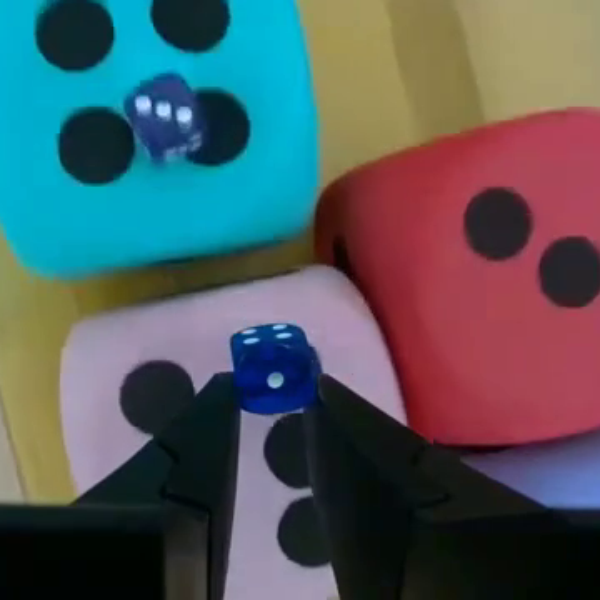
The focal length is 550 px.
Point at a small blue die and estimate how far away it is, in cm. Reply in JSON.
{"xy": [270, 367], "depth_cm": 9.9}
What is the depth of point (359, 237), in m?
0.14
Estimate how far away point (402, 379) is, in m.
0.14
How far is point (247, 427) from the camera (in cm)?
12.4
